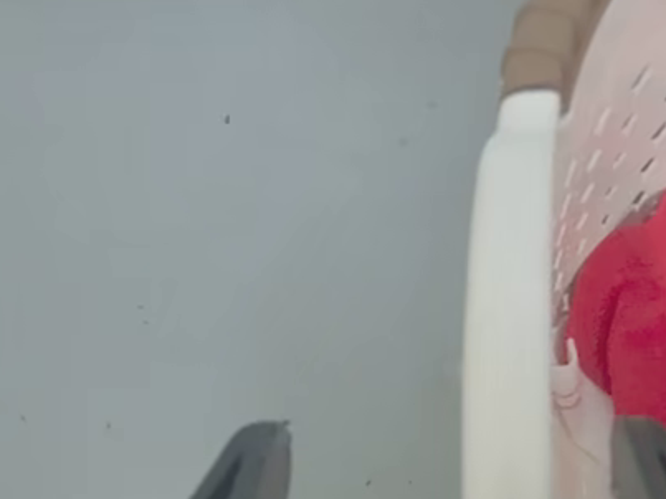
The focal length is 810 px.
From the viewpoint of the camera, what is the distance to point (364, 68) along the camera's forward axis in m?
0.291

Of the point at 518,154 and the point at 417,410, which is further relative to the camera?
the point at 417,410

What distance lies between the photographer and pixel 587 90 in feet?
0.506

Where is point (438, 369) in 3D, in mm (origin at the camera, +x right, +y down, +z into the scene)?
(33, 39, 260)

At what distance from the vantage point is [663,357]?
0.741ft

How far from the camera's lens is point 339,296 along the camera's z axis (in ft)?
0.897

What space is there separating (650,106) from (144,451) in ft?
0.613

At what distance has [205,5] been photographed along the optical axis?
0.307 meters

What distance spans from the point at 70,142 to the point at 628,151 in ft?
0.628

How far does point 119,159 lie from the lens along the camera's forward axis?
29.8 cm

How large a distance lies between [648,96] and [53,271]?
0.660 ft

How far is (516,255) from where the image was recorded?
117 millimetres

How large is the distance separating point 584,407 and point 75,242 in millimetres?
177

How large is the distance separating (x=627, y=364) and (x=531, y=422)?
0.445 feet

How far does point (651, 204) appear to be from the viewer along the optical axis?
0.764 ft

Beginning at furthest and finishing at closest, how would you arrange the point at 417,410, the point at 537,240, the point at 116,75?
the point at 116,75
the point at 417,410
the point at 537,240

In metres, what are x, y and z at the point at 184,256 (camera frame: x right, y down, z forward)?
(-0.049, 0.003, 0.285)

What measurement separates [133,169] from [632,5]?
0.626ft

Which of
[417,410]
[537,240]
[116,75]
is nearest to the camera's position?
[537,240]

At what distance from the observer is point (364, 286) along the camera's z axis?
0.273 metres

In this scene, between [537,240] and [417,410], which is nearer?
[537,240]

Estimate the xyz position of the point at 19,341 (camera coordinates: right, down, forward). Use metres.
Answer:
(-0.103, 0.031, 0.287)
